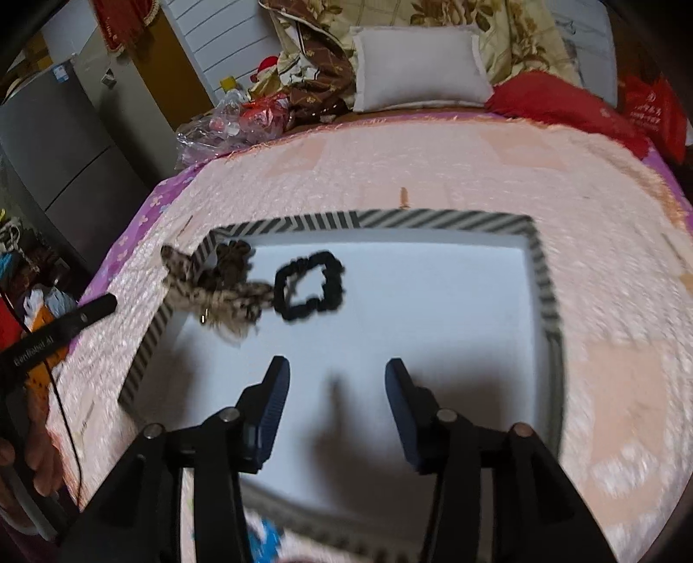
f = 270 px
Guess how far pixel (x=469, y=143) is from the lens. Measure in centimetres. That's 30.2 cm.
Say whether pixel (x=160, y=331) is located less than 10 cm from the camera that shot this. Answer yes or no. No.
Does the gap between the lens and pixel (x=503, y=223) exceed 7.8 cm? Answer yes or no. Yes.
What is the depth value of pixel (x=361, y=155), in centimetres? Around 36.0 cm.
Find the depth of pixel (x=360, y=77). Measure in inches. Around 23.4 in.
